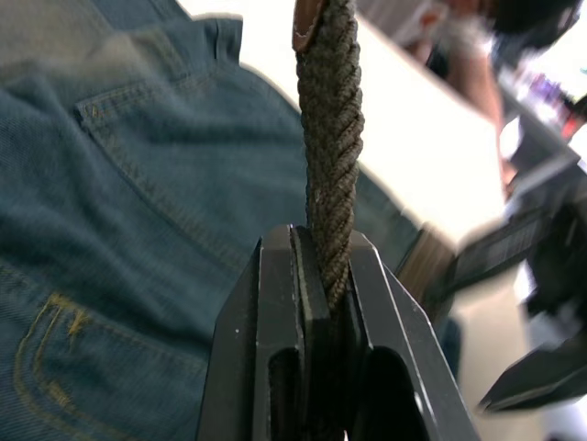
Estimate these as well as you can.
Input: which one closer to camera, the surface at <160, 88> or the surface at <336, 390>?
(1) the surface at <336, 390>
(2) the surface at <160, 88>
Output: 1
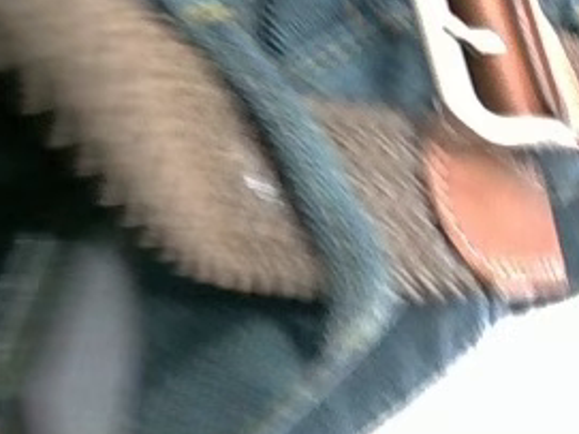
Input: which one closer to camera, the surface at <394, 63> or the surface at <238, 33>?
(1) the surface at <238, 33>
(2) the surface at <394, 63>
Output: 1
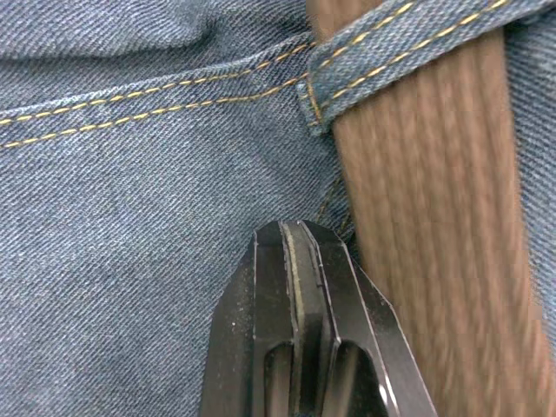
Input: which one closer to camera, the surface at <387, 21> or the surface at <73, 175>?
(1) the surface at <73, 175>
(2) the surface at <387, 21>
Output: 2
